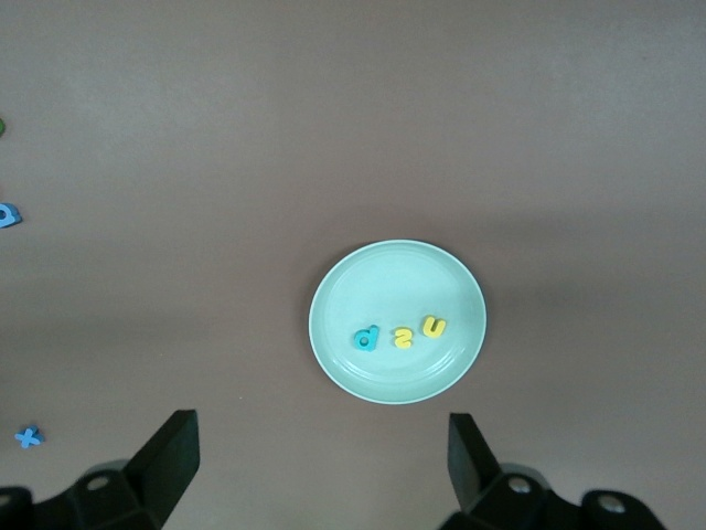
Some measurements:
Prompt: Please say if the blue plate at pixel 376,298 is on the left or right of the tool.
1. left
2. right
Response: 2.

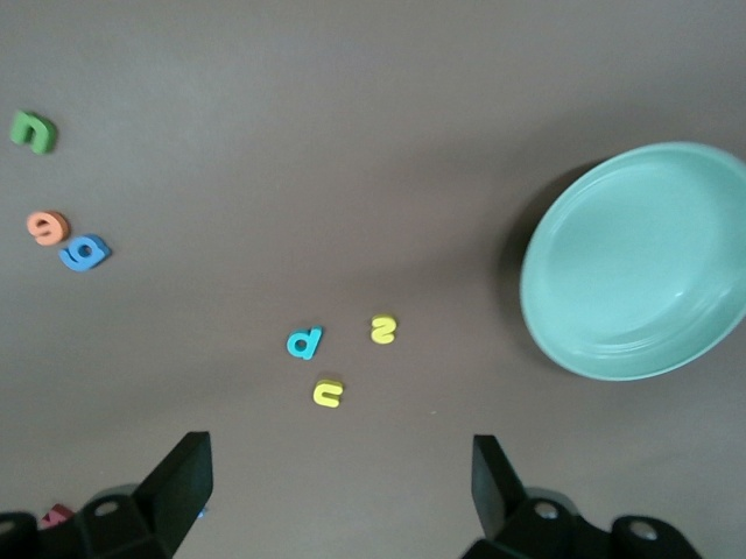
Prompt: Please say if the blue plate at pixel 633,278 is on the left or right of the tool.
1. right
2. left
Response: 1.

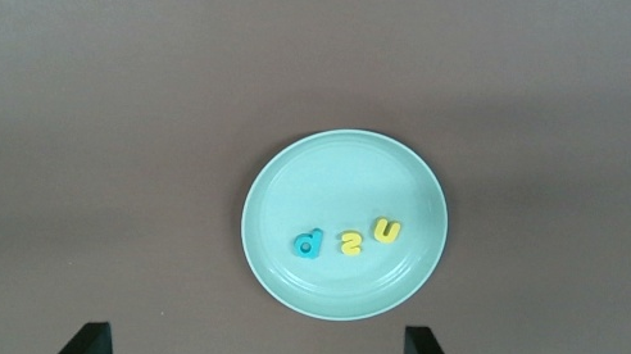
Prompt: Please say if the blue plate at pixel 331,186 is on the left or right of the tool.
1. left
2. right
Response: 2.

